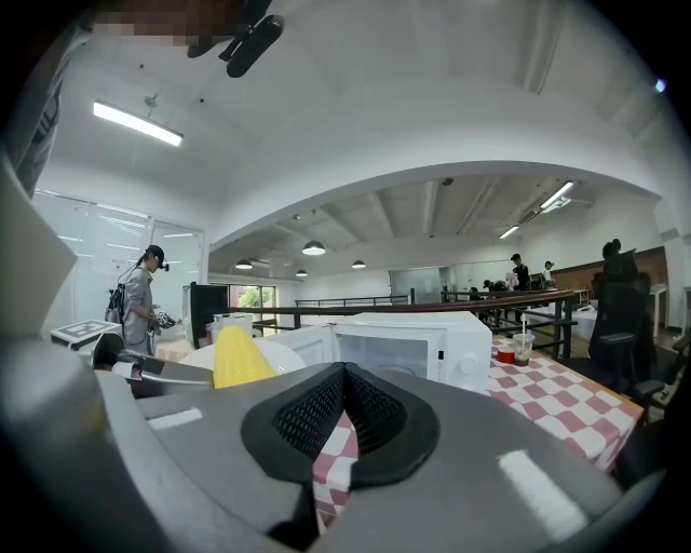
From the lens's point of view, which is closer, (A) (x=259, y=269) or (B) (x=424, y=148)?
(B) (x=424, y=148)

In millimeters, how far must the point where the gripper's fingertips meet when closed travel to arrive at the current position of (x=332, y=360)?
433

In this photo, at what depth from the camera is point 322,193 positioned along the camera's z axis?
160.3cm

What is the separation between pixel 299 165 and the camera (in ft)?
5.864

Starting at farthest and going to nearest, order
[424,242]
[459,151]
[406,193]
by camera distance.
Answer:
1. [424,242]
2. [406,193]
3. [459,151]

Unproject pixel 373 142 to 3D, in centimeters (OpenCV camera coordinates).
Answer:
(27.9, -145.6, 142.4)

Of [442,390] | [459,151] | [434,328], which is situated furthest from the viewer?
[459,151]

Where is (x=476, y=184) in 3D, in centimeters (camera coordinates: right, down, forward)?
(310.4, -227.3, 296.5)

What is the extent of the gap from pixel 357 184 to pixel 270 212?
1.165 m

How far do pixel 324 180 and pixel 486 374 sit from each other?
1.927 meters

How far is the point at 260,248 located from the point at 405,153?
5.008 metres

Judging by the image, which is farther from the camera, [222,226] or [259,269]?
[259,269]

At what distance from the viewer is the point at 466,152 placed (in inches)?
41.80

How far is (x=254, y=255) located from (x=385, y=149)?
5065 mm

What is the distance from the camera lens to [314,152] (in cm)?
171.3

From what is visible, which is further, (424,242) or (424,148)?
(424,242)

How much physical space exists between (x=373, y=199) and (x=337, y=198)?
2484 millimetres

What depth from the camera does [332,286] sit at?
540.8cm

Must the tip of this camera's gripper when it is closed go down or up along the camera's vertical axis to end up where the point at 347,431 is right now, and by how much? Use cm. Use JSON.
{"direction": "down", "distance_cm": 32.6}

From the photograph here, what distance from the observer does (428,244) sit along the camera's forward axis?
5.052m

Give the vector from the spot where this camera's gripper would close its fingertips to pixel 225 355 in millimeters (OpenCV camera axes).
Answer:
(-97, 12, 7)

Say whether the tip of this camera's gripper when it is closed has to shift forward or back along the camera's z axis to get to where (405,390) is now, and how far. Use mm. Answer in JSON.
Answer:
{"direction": "back", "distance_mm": 38}

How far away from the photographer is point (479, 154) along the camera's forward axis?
1.014m

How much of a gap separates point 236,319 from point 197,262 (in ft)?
7.086

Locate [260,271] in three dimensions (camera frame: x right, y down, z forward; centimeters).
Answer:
(-294.9, -25.9, 522.7)

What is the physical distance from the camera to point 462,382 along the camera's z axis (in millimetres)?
272

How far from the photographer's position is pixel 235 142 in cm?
185.2
